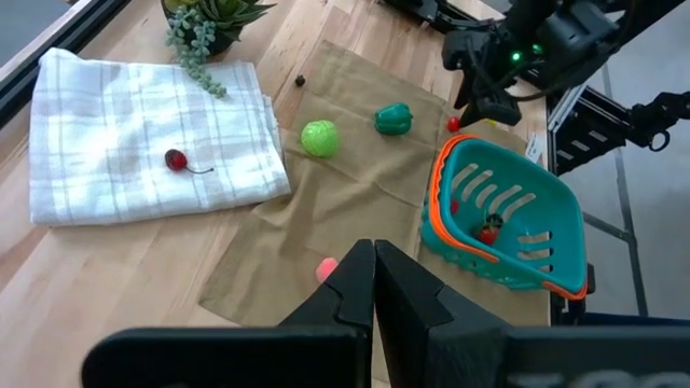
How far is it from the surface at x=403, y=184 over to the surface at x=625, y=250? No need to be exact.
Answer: Looks like 2.19 metres.
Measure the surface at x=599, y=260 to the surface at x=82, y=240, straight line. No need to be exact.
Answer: Roughly 2.30 metres in a straight line.
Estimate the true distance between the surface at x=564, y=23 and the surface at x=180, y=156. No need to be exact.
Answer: About 0.45 metres apart.
